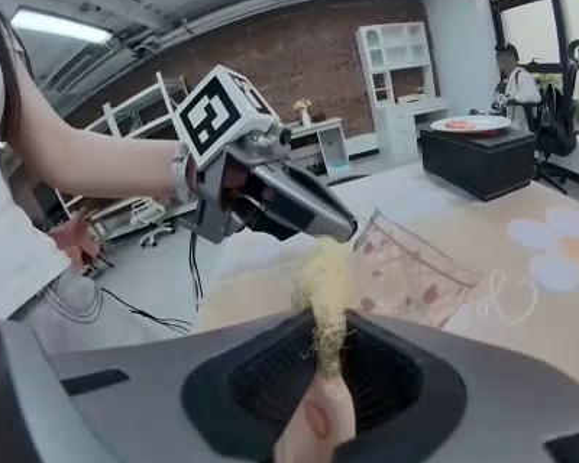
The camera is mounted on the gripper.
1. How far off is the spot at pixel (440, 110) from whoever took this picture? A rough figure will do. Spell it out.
Seven feet
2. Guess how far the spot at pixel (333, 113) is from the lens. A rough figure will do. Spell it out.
Nine feet
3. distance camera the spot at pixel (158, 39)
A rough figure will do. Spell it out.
Seven feet
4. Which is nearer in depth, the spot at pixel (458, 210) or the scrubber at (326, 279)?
The scrubber at (326, 279)
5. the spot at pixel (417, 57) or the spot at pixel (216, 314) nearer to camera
The spot at pixel (216, 314)
